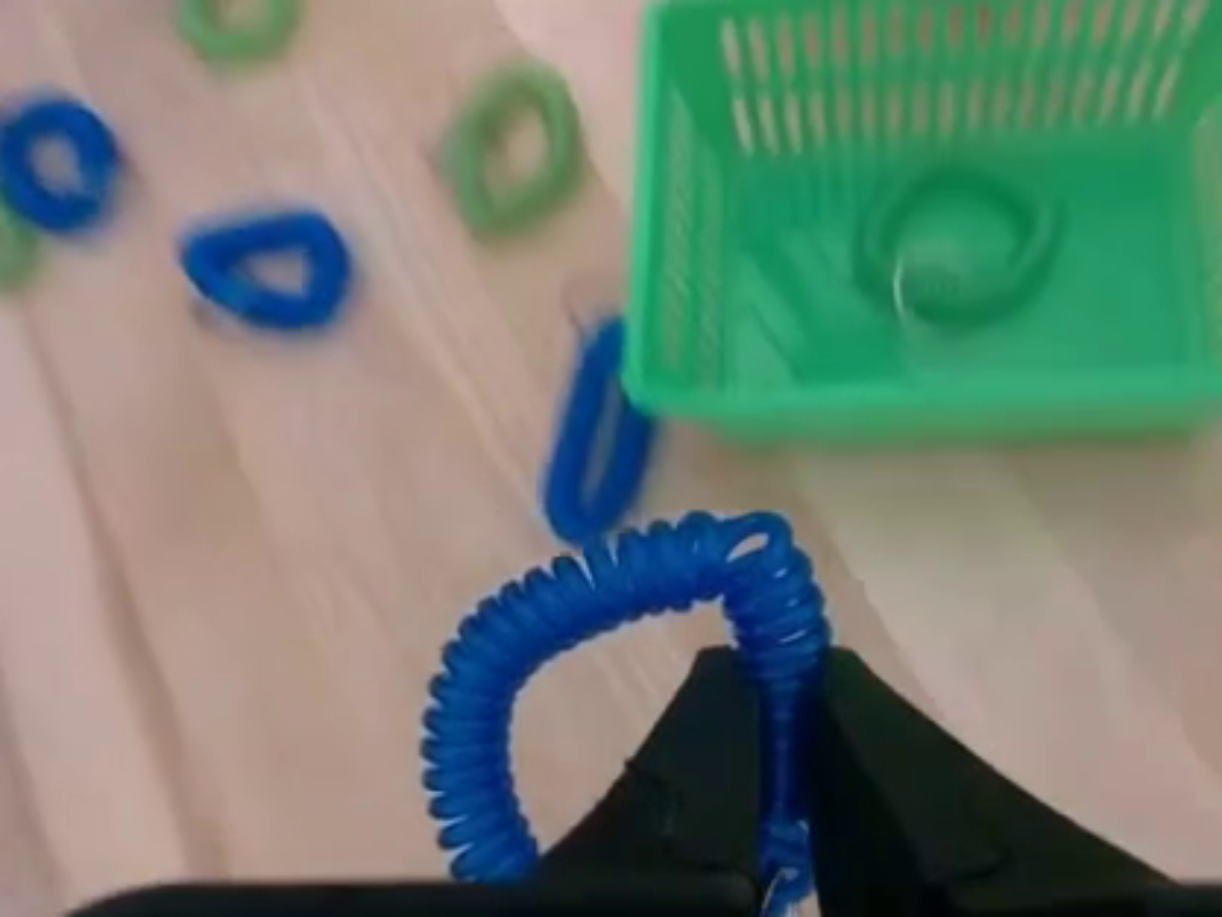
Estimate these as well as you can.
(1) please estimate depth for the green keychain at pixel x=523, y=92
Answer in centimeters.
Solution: approximately 30 centimeters
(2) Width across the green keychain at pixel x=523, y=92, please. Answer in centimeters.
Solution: approximately 4 centimeters
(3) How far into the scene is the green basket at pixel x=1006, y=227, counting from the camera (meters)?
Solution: approximately 0.26 meters
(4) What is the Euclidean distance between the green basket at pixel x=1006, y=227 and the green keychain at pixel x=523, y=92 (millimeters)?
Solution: approximately 158 millimeters
